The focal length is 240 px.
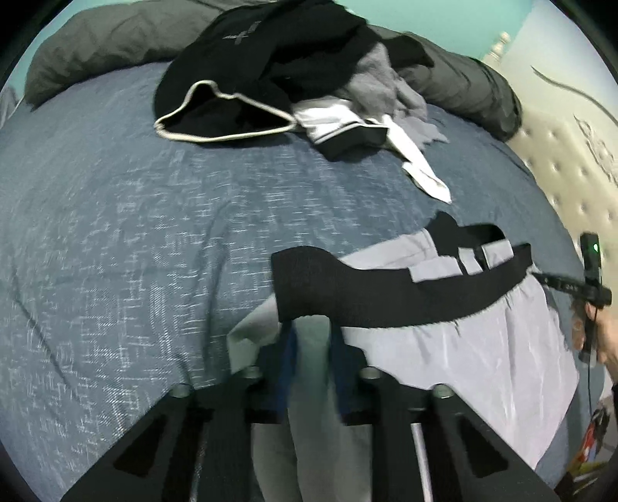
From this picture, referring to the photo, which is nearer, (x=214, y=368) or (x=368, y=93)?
(x=214, y=368)

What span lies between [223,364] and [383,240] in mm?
179

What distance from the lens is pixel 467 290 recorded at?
0.184 m

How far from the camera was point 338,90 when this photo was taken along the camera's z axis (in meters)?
0.255

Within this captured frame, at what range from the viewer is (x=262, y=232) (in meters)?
0.190

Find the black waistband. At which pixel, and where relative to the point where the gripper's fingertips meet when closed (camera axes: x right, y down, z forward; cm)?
(386, 294), offset (5.3, -1.9, 3.1)

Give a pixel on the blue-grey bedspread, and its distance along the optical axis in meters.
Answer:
(116,232), 0.149 meters

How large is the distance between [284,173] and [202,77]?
0.169 metres

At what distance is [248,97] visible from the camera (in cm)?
20.0

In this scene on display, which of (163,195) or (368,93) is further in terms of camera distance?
(368,93)

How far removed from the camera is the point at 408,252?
0.672 ft

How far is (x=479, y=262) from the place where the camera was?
23.5 centimetres

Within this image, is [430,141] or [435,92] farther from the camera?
[435,92]

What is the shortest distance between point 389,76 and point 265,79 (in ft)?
0.641

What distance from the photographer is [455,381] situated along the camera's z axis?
14.3cm

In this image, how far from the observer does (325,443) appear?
98 mm

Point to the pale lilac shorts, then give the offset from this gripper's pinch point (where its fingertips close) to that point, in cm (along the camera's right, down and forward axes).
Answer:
(483, 348), offset (14.9, 3.2, 3.3)

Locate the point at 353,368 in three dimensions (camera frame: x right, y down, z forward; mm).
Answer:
(17, 38, 88)

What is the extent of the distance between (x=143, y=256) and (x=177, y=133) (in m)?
0.151

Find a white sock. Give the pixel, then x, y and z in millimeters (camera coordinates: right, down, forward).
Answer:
[421,170], at (166, -150, 313)

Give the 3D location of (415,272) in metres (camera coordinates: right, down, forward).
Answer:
(0.086, 0.001, 0.189)

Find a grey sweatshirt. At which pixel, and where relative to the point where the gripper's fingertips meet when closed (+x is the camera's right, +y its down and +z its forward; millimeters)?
(379, 89), offset (97, -291, 132)
